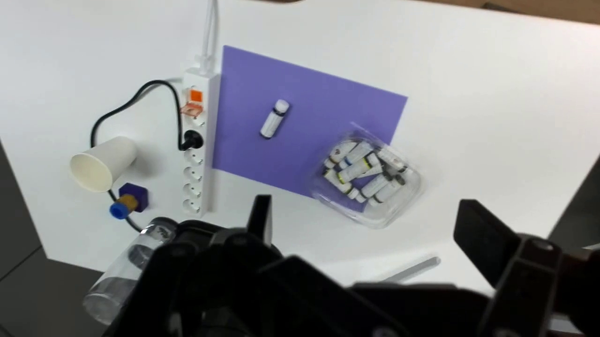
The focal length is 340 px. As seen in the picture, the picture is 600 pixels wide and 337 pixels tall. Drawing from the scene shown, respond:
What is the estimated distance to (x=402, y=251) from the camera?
0.745 meters

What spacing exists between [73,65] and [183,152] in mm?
263

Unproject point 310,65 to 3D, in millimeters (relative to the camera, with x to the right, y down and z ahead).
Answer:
(15, -177, 578)

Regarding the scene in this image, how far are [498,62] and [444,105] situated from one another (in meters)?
0.098

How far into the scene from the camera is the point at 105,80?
665mm

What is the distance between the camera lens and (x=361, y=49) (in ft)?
1.810

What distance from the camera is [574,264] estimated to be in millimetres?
113

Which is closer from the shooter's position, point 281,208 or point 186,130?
point 186,130

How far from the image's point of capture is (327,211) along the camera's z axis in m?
0.726

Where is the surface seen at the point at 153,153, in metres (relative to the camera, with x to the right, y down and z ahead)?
(-0.317, -0.036, 0.741)

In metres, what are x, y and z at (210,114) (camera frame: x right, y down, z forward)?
(-0.169, -0.103, 0.636)

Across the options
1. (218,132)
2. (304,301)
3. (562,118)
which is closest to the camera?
(304,301)

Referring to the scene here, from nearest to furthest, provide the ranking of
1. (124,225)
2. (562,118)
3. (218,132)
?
(562,118), (218,132), (124,225)

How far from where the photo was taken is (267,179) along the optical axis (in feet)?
2.342

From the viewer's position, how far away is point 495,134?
1.908 feet

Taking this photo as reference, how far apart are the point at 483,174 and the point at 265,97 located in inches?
16.48

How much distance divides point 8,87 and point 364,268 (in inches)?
33.69

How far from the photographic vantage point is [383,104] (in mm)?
589

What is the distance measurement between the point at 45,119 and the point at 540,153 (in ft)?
3.197

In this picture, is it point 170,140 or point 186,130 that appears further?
point 170,140

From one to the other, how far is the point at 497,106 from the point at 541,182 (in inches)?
6.91

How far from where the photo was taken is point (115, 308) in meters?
0.655
